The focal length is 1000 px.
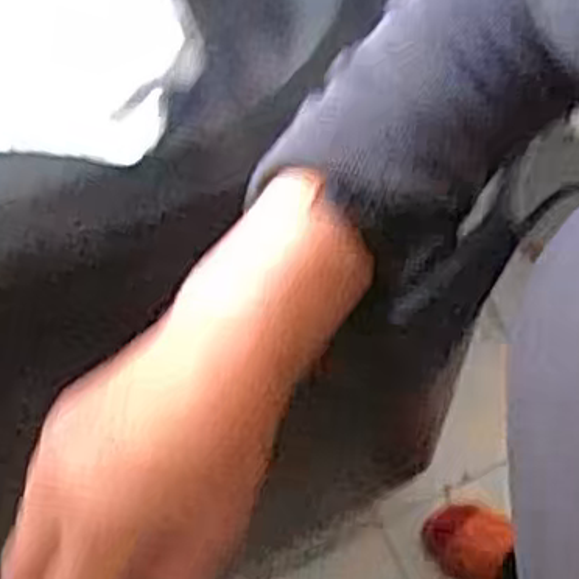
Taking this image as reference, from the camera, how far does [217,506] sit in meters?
0.384

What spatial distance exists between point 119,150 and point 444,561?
0.970 meters

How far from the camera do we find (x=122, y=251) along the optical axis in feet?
3.570

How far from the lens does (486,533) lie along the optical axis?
1.369 metres

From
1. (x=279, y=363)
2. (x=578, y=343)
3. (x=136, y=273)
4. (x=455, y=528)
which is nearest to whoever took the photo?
(x=578, y=343)

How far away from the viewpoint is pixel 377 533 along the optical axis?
1.386 m

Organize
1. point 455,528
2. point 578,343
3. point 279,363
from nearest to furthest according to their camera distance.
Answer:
point 578,343 → point 279,363 → point 455,528

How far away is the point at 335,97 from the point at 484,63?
6.3 centimetres

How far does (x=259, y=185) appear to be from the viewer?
1.341 ft

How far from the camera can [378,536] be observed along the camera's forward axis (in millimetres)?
1387

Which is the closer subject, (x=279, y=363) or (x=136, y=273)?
(x=279, y=363)

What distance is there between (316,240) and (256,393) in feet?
0.204

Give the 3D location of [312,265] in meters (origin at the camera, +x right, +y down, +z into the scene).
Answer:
(0.009, -0.009, 0.380)

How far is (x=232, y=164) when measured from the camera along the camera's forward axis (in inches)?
39.77

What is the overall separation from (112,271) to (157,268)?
0.166ft

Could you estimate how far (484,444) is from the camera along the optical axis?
1.386 m

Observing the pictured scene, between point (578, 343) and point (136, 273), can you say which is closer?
point (578, 343)

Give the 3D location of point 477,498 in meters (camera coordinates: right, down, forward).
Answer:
(0.257, 0.286, 1.373)

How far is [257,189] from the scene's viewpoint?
409 mm

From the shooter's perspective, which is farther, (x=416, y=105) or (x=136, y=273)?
(x=136, y=273)

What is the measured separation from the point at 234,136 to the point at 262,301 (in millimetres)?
634

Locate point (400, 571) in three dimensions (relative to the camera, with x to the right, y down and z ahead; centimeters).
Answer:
(15.1, 38.2, 137.3)

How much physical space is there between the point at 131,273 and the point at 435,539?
0.583m
